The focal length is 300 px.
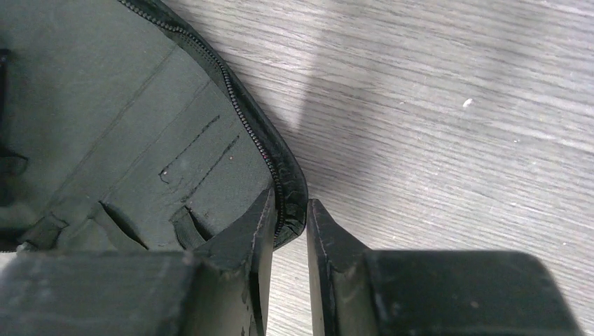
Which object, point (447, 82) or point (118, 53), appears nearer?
point (447, 82)

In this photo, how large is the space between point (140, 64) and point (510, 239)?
20.2 cm

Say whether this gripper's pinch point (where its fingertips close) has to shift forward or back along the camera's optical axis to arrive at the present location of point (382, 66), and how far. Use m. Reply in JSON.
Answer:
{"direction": "back", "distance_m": 0.020}

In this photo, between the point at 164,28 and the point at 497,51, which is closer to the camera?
the point at 497,51

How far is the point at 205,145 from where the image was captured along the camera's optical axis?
16.1cm

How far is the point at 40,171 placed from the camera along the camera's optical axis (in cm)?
19.1

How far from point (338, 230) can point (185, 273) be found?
0.223 ft

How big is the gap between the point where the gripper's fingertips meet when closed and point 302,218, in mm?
12

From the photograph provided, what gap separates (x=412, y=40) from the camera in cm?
12.4

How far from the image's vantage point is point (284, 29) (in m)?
0.133

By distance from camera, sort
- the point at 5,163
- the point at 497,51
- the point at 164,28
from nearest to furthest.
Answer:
the point at 497,51
the point at 164,28
the point at 5,163

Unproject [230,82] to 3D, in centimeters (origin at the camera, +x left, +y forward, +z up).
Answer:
(3.3, 14.4, 4.1)

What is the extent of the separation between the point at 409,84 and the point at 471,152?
0.137ft

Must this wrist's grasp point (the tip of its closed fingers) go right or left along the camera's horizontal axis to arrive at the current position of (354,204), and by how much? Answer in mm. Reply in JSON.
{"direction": "right", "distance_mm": 32}

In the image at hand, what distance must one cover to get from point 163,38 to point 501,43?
0.487ft

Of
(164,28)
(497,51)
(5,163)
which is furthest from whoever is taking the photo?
(5,163)

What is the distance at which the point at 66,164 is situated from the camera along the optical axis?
18.6cm

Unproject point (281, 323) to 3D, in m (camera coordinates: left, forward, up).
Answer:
(0.011, 0.196, -0.100)

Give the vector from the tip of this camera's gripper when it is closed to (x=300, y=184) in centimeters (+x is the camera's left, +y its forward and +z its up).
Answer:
(-0.4, 0.2, 0.9)

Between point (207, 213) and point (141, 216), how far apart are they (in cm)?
4.7

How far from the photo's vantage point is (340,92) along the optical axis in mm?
137

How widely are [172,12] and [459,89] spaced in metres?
0.133

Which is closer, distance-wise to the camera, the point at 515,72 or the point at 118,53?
the point at 515,72

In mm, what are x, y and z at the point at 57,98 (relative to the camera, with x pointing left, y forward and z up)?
(137, 171, 40)

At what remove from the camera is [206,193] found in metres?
0.171

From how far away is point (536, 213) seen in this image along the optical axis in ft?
0.450

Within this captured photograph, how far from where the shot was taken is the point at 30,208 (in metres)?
0.200
